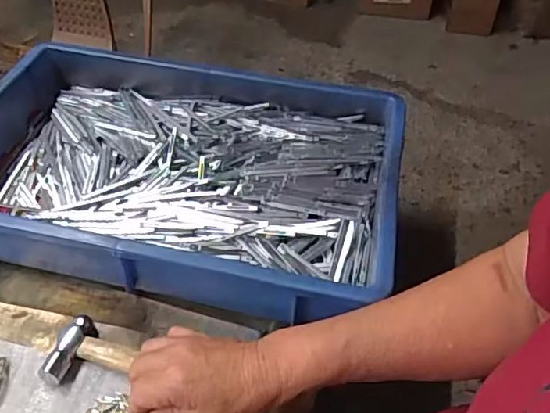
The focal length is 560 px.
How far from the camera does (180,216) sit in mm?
518

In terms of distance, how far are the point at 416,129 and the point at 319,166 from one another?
0.996m

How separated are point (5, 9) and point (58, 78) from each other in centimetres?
120.5

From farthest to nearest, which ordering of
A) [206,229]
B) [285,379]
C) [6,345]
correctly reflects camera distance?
[206,229], [6,345], [285,379]

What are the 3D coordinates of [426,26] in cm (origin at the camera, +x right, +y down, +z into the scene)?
(48.8, -58.3, 186.9)

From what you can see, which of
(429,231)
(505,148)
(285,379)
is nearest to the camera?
(285,379)

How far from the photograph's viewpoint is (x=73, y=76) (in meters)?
0.655

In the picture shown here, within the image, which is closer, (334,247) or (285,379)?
(285,379)

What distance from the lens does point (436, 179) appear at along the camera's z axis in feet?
4.539

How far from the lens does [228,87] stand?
0.631 m

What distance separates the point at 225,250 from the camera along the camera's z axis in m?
0.490

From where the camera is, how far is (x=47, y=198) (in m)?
0.558

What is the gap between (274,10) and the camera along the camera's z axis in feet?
6.443

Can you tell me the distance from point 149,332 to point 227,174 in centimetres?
17.5

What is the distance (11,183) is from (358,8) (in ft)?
5.330

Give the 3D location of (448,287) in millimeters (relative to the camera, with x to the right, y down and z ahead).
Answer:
(116, 55, 387)

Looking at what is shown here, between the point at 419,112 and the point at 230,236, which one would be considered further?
the point at 419,112

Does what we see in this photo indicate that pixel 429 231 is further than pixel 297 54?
No

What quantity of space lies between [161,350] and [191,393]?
0.049 metres

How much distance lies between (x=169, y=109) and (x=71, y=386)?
0.326 meters

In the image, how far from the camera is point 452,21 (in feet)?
5.689

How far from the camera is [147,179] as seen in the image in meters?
0.565

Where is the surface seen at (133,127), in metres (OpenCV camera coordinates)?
(-0.159, -0.088, 0.614)
